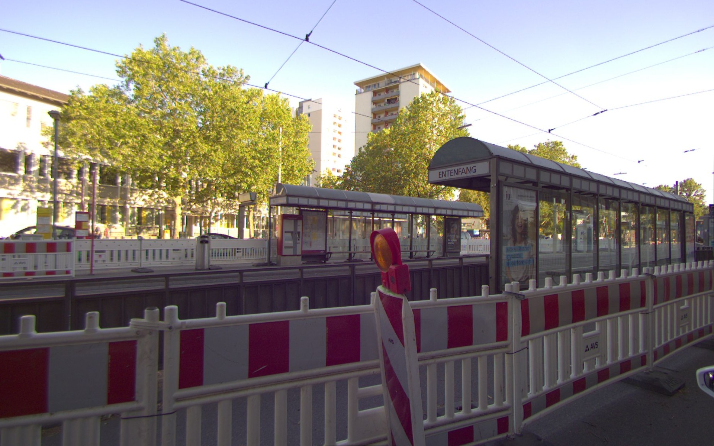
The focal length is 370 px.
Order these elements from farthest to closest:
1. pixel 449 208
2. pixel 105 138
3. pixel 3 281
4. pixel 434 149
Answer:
pixel 105 138 > pixel 449 208 > pixel 434 149 > pixel 3 281

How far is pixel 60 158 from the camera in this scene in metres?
32.3

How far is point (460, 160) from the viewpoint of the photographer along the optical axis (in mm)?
6944

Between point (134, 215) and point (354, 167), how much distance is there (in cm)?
2738

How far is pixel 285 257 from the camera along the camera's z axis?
14414 millimetres

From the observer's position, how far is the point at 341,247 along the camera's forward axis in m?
17.1

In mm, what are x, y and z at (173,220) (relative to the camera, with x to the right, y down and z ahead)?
(-17343, -446, 34101)

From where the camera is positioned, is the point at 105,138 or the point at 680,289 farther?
the point at 105,138

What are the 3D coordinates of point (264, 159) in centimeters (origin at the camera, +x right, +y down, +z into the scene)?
(-853, -567, 3265)

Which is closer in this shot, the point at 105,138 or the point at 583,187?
the point at 583,187

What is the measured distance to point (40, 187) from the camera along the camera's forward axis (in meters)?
31.1

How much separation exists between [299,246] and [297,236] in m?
0.48

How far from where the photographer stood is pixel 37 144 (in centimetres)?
3084

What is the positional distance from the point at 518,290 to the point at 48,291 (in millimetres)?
10895

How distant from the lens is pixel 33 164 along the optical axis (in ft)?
100

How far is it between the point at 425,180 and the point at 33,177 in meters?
36.8

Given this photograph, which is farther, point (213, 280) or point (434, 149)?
point (213, 280)

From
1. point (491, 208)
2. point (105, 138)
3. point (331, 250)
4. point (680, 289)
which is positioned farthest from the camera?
point (105, 138)

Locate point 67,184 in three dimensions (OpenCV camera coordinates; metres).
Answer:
(-26.19, -3.53, 32.81)

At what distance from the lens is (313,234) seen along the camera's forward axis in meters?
15.7

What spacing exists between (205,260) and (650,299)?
13.0 meters

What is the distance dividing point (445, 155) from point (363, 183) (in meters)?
47.7

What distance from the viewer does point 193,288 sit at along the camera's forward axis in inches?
363
